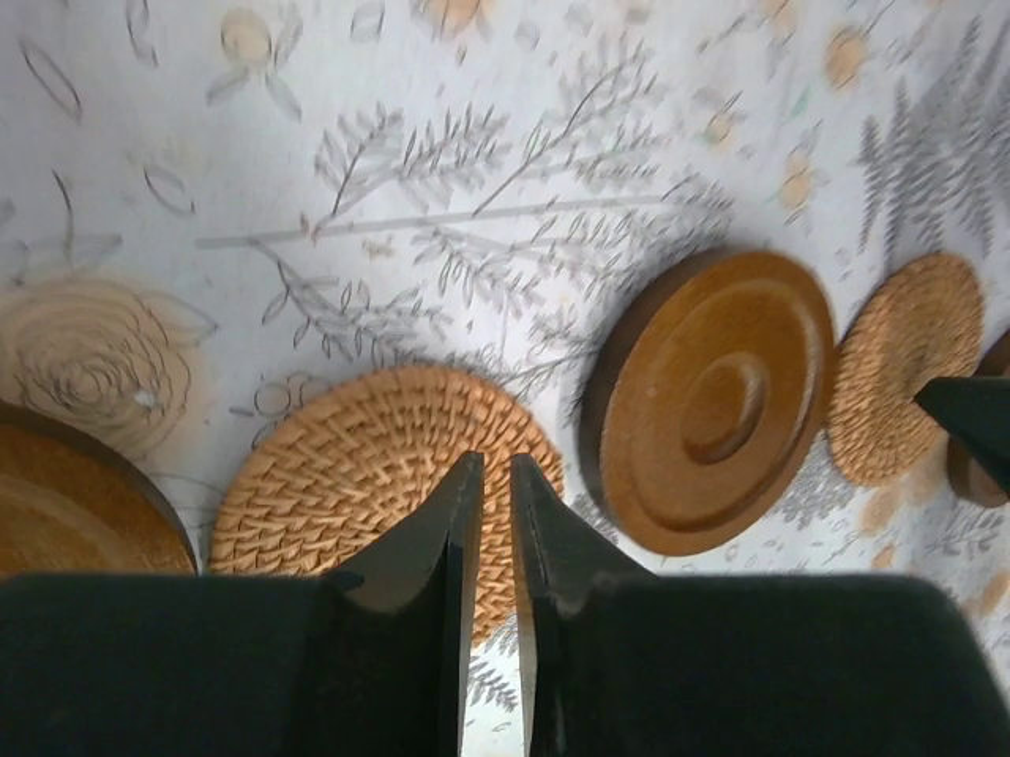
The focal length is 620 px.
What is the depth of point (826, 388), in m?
0.229
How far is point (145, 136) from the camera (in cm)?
11.7
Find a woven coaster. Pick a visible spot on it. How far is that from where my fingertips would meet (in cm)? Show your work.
Where the fingertips would meet: pixel (493, 463), depth ≈ 14.9 cm
Woven coaster: pixel (917, 331), depth ≈ 26.0 cm
Ahead = object depth − fingertip depth = 26.0 − 14.9 = 11.1 cm
Right of the fingertips ≈ 17.8 cm
Down from the fingertips ≈ -4.2 cm
Total distance = √(ahead² + right² + down²) = √(11.1² + 17.8² + (-4.2)²) = 21.4 cm
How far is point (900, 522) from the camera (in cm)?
31.8
